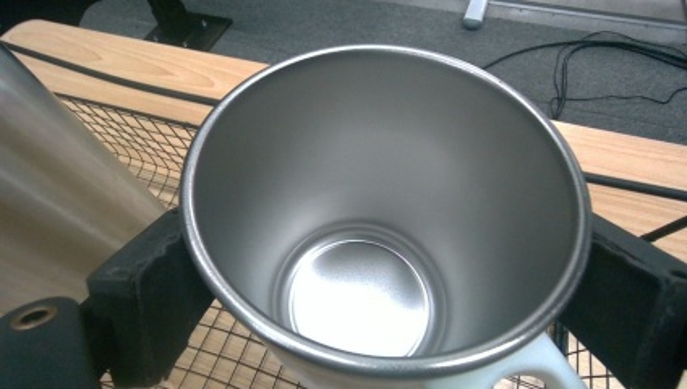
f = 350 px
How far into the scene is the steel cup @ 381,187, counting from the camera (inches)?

4.7

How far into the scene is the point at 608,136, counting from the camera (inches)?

11.1

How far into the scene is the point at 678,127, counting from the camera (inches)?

42.6

